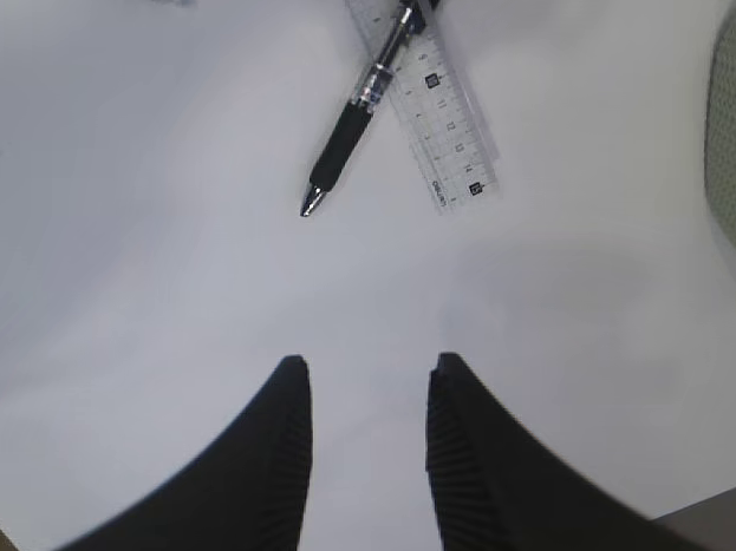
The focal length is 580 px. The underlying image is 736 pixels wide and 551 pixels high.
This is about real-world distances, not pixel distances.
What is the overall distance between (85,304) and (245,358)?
7.6 cm

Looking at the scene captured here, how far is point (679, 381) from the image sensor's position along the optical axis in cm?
36.5

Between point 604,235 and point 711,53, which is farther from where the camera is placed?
point 604,235

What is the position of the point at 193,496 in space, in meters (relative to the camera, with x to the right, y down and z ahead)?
(-0.021, 0.026, 0.072)

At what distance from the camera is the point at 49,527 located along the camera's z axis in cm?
31.8

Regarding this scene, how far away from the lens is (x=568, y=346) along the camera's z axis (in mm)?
332

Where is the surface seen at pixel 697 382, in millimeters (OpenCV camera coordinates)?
(207, 67, 369)

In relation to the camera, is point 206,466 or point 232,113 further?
point 232,113

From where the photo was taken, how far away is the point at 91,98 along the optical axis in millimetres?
221

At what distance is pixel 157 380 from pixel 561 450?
24.8 cm

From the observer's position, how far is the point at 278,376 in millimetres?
106

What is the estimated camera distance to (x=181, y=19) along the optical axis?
0.214 m

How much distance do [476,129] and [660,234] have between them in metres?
0.133

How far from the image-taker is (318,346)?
0.297 meters

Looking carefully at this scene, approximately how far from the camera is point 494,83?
0.821 ft

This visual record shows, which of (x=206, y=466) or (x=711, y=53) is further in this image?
(x=711, y=53)

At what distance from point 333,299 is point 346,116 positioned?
0.091 meters
